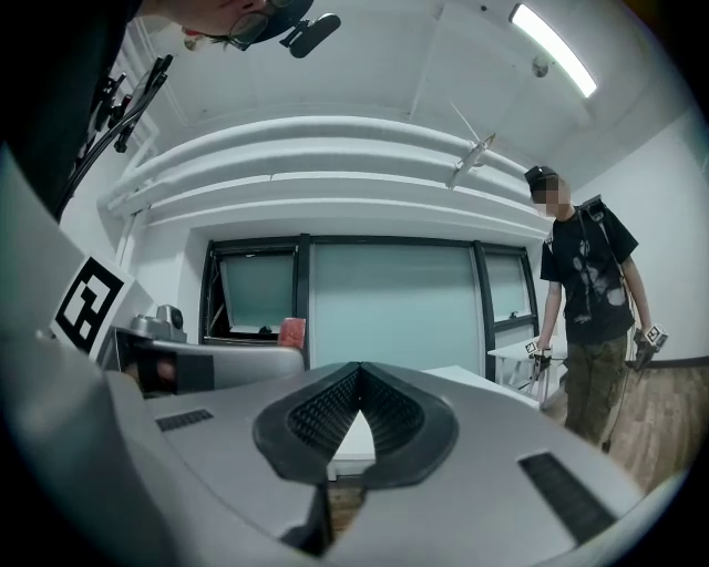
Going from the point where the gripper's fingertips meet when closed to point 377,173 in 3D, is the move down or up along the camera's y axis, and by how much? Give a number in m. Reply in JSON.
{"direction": "up", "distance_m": 0.756}

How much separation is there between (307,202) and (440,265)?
4.177 ft

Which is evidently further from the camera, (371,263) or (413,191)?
(371,263)

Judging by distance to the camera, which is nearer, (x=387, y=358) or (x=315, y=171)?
(x=315, y=171)

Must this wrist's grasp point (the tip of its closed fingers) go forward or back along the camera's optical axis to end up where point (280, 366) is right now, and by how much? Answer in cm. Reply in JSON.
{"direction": "back", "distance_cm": 2.4}

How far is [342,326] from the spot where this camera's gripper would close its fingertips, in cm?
123.5

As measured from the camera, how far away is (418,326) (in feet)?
4.48

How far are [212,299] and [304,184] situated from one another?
1.27 metres

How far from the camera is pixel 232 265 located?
138.2 centimetres

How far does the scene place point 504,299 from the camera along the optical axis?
1523mm

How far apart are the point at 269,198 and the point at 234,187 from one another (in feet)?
0.94

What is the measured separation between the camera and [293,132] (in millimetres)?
647

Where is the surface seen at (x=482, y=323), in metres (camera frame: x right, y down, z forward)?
(1.236, 0.398, 1.408)

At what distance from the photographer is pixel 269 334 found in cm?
136.0

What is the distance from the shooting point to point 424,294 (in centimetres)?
142.2

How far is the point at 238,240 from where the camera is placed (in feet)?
4.21

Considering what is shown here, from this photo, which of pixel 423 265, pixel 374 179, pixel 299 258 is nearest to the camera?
pixel 374 179

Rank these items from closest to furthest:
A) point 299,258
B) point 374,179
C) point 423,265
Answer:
point 374,179, point 299,258, point 423,265

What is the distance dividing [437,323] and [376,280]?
668 mm

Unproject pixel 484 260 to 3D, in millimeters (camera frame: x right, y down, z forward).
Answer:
(1295, -230, 1457)

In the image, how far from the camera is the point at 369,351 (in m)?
1.29

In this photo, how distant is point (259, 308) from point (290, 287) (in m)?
0.36

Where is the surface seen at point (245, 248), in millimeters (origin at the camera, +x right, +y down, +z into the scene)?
(-957, -301, 1282)

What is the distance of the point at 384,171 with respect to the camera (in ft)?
3.09

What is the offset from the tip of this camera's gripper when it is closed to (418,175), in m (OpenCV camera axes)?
(0.417, -0.774, 0.867)

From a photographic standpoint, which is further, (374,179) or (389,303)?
(389,303)

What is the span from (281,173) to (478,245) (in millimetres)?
1826
